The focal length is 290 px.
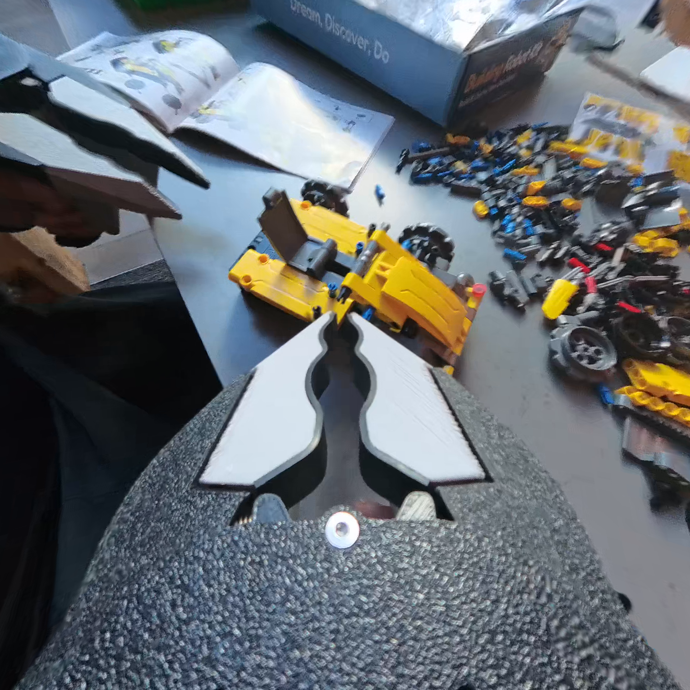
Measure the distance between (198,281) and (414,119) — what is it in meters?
0.281

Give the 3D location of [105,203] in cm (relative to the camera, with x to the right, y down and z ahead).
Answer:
(-15.3, -9.0, 18.5)

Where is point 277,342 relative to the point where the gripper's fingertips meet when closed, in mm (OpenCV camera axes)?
(-43, 12, 34)

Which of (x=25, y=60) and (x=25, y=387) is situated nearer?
(x=25, y=60)

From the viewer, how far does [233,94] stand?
0.924ft

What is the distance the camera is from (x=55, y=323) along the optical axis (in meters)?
0.268

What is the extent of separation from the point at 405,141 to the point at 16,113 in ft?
0.934

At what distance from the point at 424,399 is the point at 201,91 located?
14.81 inches

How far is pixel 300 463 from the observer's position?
0.220 ft

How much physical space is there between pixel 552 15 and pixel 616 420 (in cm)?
38.3

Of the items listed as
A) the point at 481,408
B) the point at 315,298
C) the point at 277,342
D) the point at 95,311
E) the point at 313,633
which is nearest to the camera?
the point at 313,633

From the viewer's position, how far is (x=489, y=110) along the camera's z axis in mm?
321

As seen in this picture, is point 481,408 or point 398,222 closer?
point 481,408

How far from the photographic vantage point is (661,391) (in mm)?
171

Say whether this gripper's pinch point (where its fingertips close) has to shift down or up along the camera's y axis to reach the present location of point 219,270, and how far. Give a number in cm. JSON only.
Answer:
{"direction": "up", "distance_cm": 3.9}

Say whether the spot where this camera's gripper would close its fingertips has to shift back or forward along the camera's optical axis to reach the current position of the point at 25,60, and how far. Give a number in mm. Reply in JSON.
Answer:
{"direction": "forward", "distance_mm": 22}

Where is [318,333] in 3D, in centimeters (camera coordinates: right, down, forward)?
(-1.1, -0.5, 11.6)

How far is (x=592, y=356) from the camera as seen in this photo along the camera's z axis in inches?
7.15

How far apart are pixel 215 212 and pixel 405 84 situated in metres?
0.231

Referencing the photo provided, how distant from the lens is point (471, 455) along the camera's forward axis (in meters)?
0.069

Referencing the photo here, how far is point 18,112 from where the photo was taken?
0.178 metres

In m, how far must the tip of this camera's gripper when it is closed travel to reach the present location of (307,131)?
0.236

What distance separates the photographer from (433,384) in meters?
0.091

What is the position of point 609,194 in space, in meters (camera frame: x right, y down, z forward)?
(0.234, -0.133, 0.256)

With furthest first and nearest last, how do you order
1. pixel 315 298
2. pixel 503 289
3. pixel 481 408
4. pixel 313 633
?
pixel 503 289
pixel 315 298
pixel 481 408
pixel 313 633

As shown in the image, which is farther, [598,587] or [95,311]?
[95,311]

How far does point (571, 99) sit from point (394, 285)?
40.9 cm
